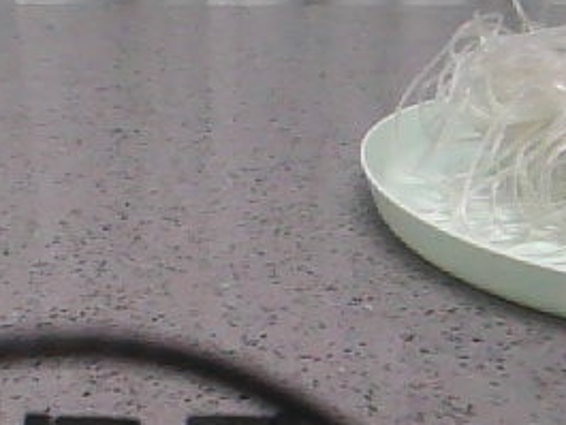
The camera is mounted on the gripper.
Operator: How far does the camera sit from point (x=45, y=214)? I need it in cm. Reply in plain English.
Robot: Point (x=45, y=214) has a depth from the camera of 37.3 centimetres.
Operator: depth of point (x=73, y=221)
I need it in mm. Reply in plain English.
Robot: From the lens, point (x=73, y=221) is about 368 millimetres away.
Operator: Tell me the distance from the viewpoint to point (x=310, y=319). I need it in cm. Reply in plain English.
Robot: Point (x=310, y=319) lies at roughly 31.1 centimetres from the camera.
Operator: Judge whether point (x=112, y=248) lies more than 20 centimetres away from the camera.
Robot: yes
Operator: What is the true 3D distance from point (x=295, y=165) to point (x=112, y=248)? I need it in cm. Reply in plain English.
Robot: The segment joining point (x=295, y=165) and point (x=112, y=248) has a length of 10.5 centimetres.
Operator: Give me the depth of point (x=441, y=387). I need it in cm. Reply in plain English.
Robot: Seen from the camera, point (x=441, y=387) lies at a depth of 28.1 centimetres.
